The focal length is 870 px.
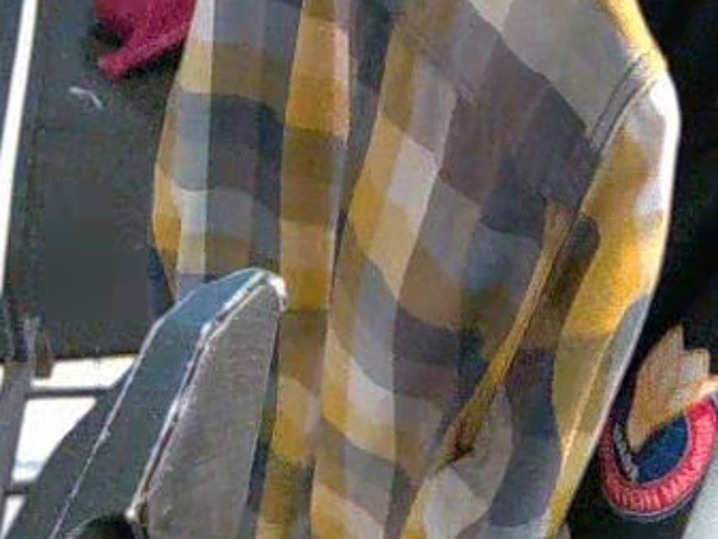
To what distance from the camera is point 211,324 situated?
96 mm

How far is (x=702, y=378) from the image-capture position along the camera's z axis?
266 millimetres

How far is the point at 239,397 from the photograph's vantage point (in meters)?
0.100

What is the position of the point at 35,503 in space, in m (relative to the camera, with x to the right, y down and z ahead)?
(-0.027, 0.020, 0.078)

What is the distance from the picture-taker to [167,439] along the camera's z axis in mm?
80

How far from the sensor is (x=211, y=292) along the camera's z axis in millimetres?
106

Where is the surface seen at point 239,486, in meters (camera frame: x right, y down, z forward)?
(-0.013, 0.024, 0.100)

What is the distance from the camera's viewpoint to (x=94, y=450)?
0.266 feet

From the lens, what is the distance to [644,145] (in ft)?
0.671

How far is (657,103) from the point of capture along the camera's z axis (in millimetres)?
200

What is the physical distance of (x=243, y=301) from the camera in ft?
0.341

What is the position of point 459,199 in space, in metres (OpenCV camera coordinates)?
(0.036, -0.025, 0.310)
